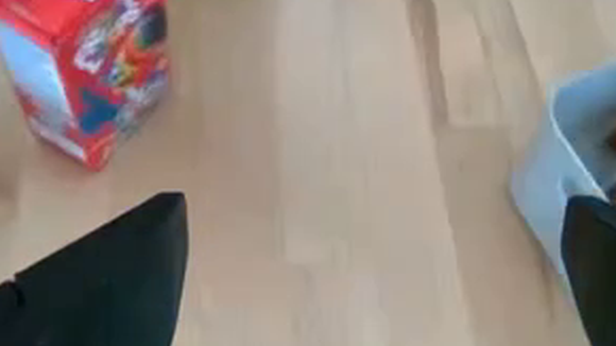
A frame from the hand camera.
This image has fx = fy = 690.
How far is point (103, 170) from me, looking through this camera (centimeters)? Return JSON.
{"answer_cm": 38.6}
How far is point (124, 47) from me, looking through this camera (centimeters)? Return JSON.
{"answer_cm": 33.0}
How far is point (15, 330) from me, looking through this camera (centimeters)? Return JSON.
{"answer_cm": 6.6}
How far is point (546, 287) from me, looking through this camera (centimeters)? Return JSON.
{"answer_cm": 38.7}
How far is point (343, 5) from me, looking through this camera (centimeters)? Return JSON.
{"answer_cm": 45.9}
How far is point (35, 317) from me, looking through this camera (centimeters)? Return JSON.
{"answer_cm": 6.8}
